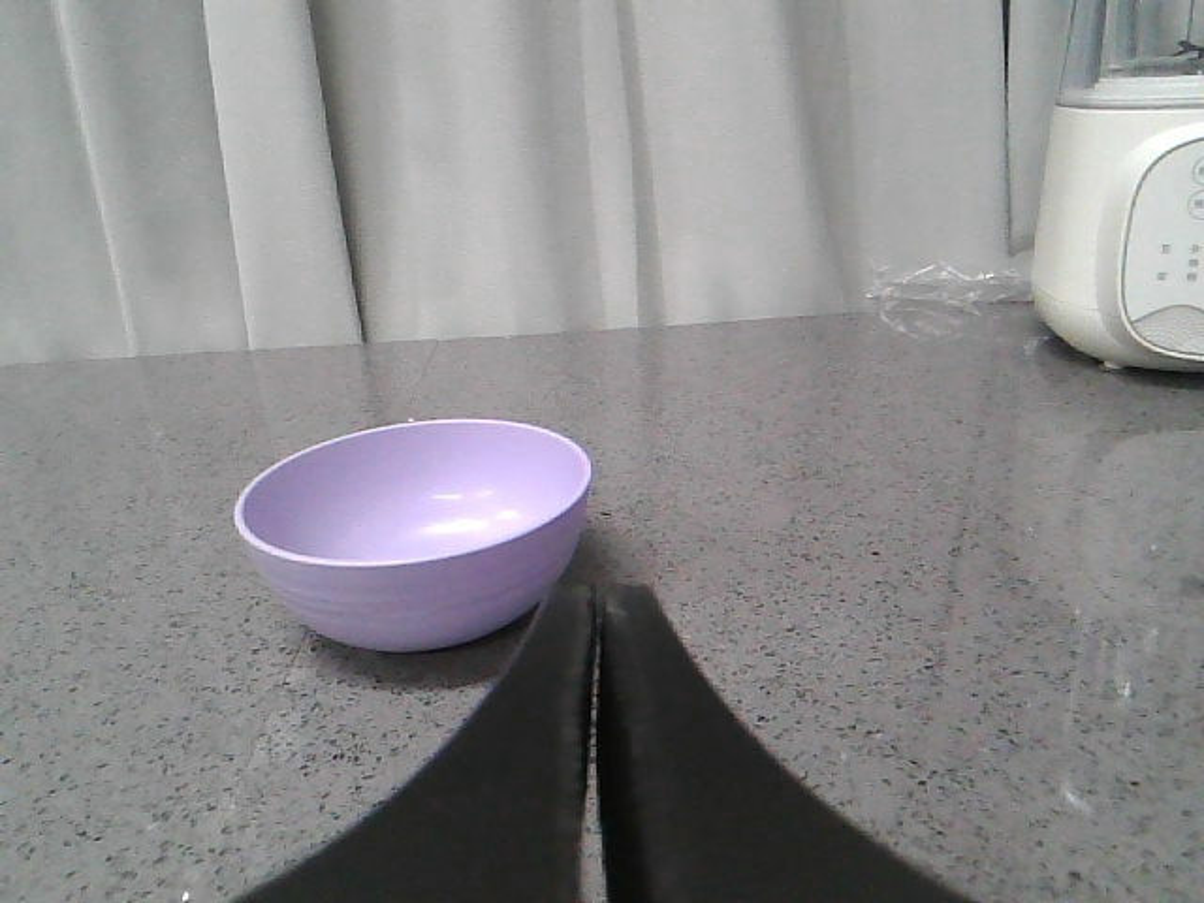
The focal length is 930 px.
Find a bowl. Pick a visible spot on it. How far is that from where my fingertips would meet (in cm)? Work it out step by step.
Where the fingertips would meet: pixel (599, 656), depth ≈ 12.0 cm
Bowl: pixel (416, 529), depth ≈ 40.6 cm
Ahead = object depth − fingertip depth = 40.6 − 12.0 = 28.6 cm
Right of the fingertips ≈ -7.9 cm
Down from the fingertips ≈ 1.6 cm
Total distance = √(ahead² + right² + down²) = √(28.6² + (-7.9)² + 1.6²) = 29.7 cm
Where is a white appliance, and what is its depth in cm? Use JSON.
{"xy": [1129, 209], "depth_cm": 54.8}
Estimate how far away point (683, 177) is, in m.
0.78
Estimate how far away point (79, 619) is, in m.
0.39
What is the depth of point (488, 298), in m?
0.80
